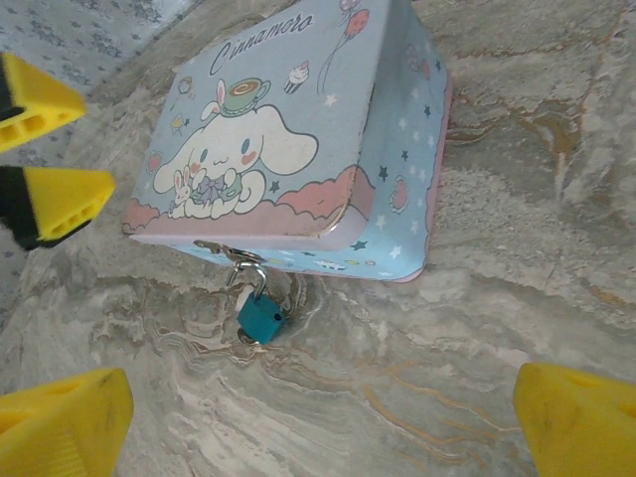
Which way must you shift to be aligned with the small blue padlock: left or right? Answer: left
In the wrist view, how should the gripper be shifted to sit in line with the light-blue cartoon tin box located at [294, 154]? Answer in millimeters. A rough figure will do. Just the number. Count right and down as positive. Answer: [-11, -35]
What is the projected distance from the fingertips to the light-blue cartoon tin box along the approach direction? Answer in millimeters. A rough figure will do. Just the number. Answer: 90
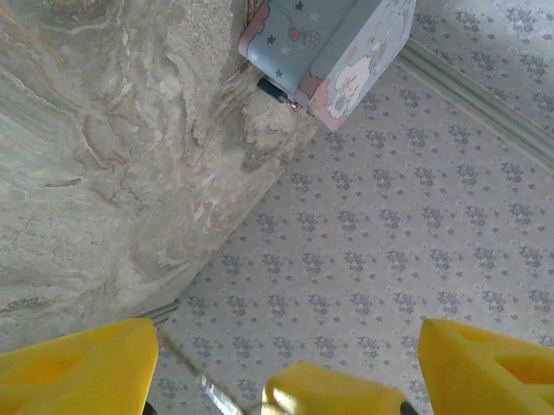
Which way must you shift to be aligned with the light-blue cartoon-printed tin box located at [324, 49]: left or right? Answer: right
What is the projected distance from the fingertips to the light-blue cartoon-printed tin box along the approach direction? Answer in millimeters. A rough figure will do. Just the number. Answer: 194
